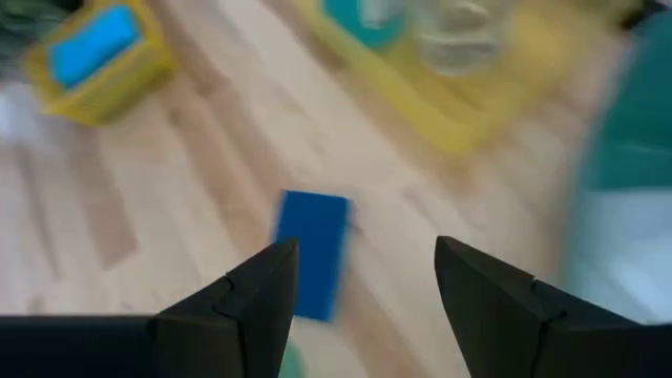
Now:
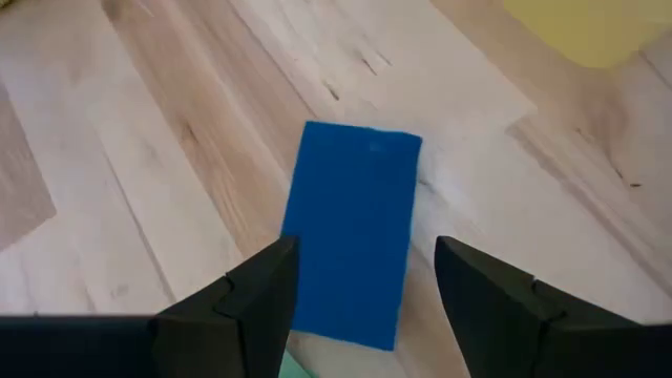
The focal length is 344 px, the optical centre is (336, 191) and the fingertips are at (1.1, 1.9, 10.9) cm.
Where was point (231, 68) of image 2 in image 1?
[243, 157]
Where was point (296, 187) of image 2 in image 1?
[280, 230]
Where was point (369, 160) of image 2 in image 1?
[320, 213]
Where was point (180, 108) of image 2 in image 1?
[214, 185]
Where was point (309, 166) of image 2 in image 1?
[287, 218]
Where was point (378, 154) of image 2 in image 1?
[325, 210]
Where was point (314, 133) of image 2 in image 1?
[291, 198]
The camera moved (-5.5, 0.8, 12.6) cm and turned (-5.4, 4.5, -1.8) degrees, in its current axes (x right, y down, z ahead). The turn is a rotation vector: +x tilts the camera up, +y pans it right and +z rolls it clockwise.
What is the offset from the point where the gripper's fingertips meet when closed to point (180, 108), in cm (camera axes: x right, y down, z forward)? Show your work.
In image 1: (214, 185)
Lens distortion: small
With the camera's turn undone = (214, 185) rotated by (5.4, -4.5, 1.8) degrees = (182, 147)
Shift in y = 147 − 108 = 39 px
Pixels from centre = 147 − 191 = -44 px
Depth = (focal length × move down − pixels from centre × move ahead) / shift = (344 × 0.8 − (-44) × 12.6) / 39 = (275.2 − (-554.4)) / 39 = 829.6 / 39 = 21.3 cm
Right of the camera = (x − centre x) × depth / focal length = (180 − 336) × 21.3 / 344 = -9.7 cm
Down from the camera = (y − centre y) × depth / focal length = (108 − 191) × 21.3 / 344 = -5.1 cm
Offset = (right, down, depth) − fingertips = (-9.7, -5.1, 21.3) − (1.1, 1.9, 10.9) = (-10.8, -7.0, 10.4) cm
If I closed now, would that point be between the fingertips? no
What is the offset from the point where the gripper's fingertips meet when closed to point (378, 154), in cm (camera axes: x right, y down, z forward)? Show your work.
In image 1: (325, 210)
Lens distortion: small
With the camera's turn undone = (325, 210) rotated by (5.4, -4.5, 1.8) degrees = (298, 177)
Shift in x = 298 − 378 = -80 px
Pixels from centre = 298 − 336 = -38 px
Depth = (focal length × move right − pixels from centre × move ahead) / shift = (344 × (-5.5) − (-38) × 12.6) / (-80) = (-1892 − (-478.8)) / (-80) = -1413.2 / (-80) = 17.7 cm
Right of the camera = (x − centre x) × depth / focal length = (378 − 336) × 17.7 / 344 = 2.2 cm
Down from the camera = (y − centre y) × depth / focal length = (154 − 191) × 17.7 / 344 = -1.9 cm
Offset = (right, down, depth) − fingertips = (2.2, -1.9, 17.7) − (1.1, 1.9, 10.9) = (1.1, -3.8, 6.8) cm
If I closed now, would that point be between the fingertips? no
